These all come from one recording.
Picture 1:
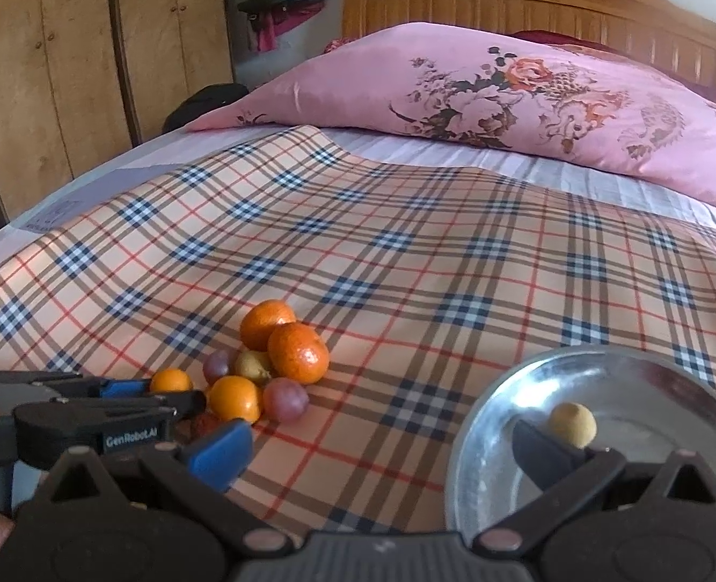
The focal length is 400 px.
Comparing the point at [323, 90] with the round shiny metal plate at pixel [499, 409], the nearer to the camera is the round shiny metal plate at pixel [499, 409].
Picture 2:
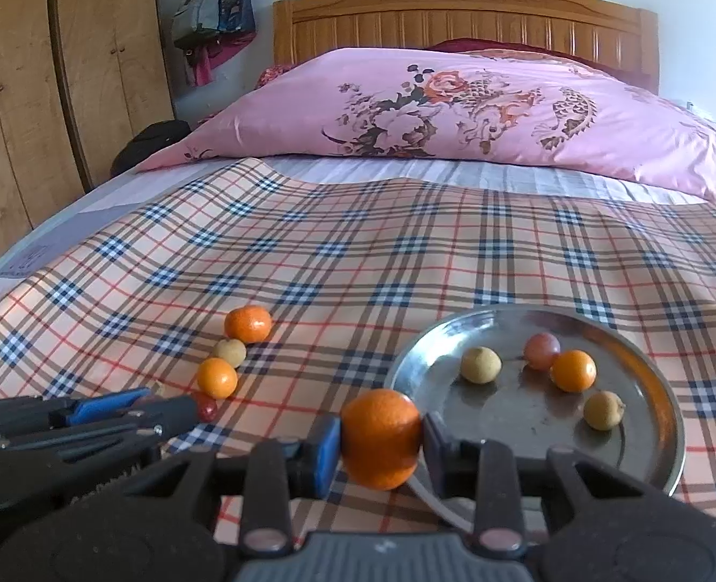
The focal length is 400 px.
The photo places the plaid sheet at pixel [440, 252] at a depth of 44.6 centimetres.
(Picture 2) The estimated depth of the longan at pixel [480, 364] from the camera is 27.8 centimetres.
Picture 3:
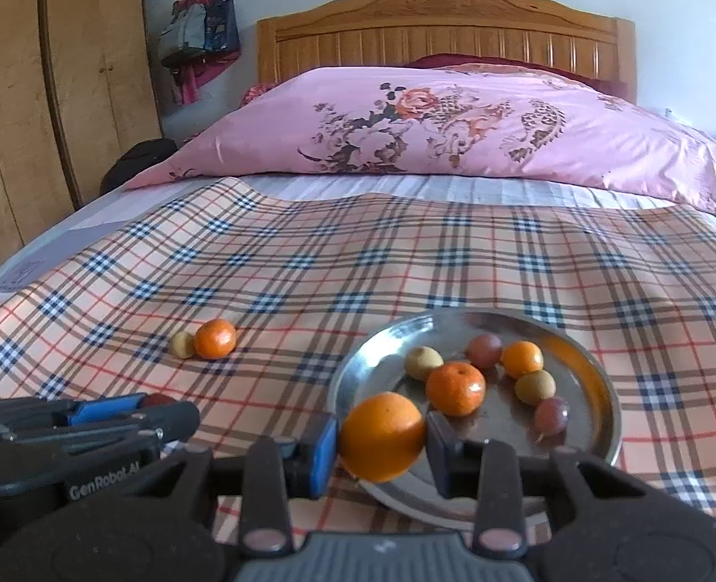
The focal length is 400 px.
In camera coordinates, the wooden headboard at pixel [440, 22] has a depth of 165.0 centimetres.
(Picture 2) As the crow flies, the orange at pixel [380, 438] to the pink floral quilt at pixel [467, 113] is 78.9 centimetres.
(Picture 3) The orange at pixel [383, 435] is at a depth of 12.4 centimetres.
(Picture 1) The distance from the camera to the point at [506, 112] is 65.6 centimetres.
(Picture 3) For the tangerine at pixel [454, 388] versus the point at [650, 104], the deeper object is the point at [650, 104].
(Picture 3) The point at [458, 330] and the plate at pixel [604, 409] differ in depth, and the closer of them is the plate at pixel [604, 409].
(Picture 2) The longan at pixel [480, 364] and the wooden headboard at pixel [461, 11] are 196.6 centimetres apart.
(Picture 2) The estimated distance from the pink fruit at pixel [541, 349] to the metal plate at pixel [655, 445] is 11.6 centimetres.
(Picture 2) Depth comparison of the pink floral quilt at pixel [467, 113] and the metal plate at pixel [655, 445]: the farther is the pink floral quilt.
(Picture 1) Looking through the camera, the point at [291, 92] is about 81.8 centimetres away.
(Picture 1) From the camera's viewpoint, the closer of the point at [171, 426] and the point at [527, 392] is the point at [171, 426].
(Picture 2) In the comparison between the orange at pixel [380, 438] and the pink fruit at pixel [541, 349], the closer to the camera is the orange.
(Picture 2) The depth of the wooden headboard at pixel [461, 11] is 156.3 centimetres.
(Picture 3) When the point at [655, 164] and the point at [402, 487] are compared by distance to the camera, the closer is the point at [402, 487].
